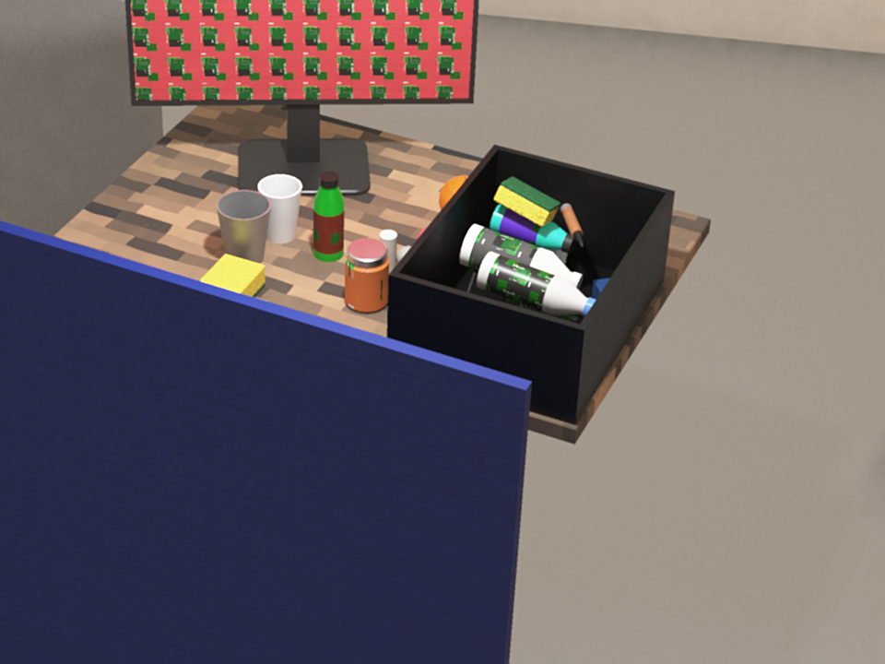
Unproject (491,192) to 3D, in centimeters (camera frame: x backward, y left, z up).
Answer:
(-327.7, -7.8, 22.2)

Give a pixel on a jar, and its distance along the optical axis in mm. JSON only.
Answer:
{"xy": [366, 275], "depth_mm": 3125}

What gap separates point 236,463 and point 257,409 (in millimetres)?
117

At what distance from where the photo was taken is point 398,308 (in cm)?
298.7

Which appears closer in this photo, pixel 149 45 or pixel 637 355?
pixel 149 45

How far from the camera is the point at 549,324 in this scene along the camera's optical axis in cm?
289.0

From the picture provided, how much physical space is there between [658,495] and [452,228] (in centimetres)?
105.2

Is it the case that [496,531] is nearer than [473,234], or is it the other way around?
[496,531]

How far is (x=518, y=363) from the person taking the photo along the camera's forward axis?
2953mm

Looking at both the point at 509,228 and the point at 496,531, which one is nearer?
the point at 496,531

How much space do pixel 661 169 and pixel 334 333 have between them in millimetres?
2369

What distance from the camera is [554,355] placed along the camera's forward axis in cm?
291.7

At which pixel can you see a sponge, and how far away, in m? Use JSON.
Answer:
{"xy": [526, 201], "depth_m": 3.142}

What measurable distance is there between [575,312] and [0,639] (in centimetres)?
113.2

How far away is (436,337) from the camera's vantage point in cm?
298.8

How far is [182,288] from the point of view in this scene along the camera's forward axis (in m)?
2.777

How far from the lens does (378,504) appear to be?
284.5cm

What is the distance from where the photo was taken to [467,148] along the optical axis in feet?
16.369

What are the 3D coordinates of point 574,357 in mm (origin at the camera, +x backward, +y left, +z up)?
(-2904, -186, -36)
